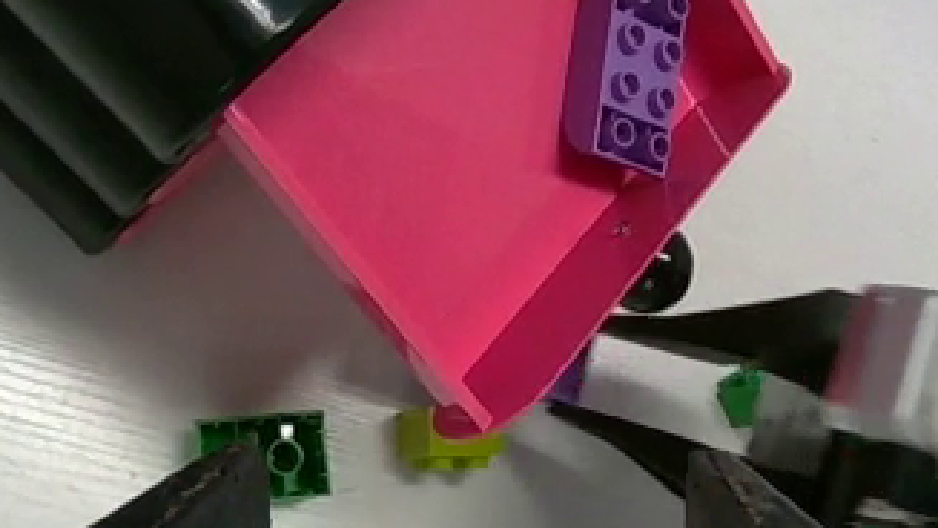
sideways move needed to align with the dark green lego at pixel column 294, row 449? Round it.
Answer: 8 centimeters to the left
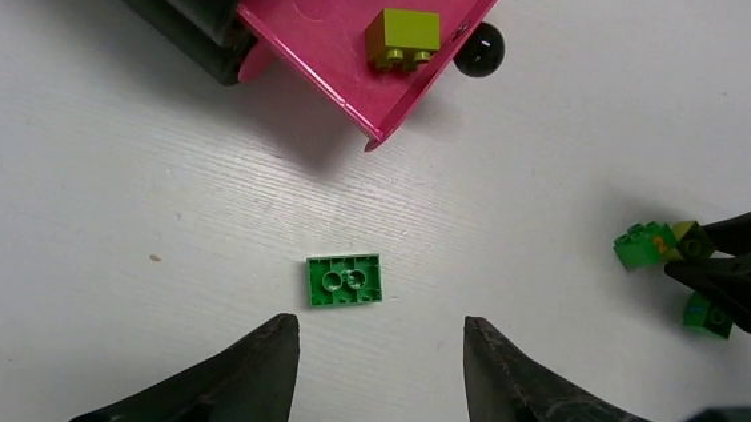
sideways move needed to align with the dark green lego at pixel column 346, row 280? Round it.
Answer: 3 centimeters to the left
